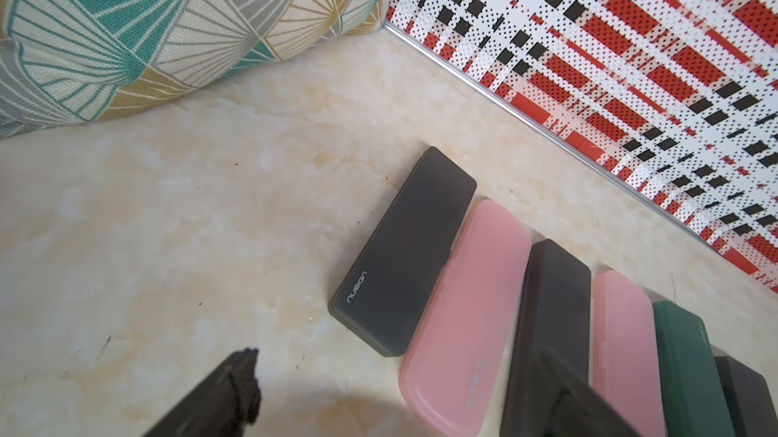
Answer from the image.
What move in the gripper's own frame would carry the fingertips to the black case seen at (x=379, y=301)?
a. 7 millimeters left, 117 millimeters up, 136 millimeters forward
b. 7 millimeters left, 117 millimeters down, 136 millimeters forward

b. 7 millimeters left, 117 millimeters down, 136 millimeters forward

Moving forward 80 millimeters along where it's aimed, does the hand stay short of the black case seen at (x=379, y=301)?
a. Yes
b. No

a. Yes

